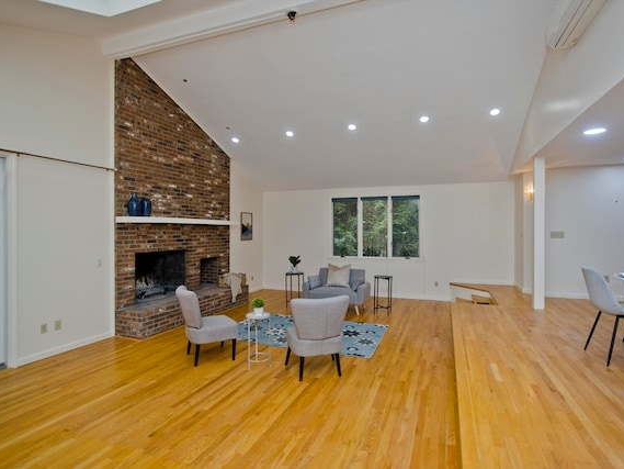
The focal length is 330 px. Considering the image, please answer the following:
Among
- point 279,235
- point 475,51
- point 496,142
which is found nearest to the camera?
point 475,51

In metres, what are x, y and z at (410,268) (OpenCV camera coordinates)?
(2.18, 0.75, 7.40)

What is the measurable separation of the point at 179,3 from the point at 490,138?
15.7 feet

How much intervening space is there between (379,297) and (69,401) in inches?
231

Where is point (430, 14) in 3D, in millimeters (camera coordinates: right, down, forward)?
(1262, -2336, 3562)

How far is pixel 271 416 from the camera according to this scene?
8.98ft

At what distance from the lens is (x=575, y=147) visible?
431 centimetres

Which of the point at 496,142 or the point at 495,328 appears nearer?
the point at 495,328

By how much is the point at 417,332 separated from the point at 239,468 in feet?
11.5

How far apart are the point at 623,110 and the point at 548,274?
417 cm

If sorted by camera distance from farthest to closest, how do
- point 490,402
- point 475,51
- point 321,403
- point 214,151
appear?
1. point 214,151
2. point 475,51
3. point 321,403
4. point 490,402

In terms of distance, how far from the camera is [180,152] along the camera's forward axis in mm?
5867

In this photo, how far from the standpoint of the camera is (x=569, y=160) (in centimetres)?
516

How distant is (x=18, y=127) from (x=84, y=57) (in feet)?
4.35

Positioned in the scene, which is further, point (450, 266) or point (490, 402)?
point (450, 266)

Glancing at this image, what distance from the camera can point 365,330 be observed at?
5078 millimetres

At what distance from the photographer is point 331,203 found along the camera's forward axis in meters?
8.19

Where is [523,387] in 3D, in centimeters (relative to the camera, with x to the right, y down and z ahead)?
(170, 122, 267)

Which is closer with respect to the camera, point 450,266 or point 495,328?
point 495,328

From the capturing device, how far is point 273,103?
5.28 meters

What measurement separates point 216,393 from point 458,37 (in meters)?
4.54

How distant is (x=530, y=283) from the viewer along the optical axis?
20.0 ft

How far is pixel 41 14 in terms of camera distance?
347cm
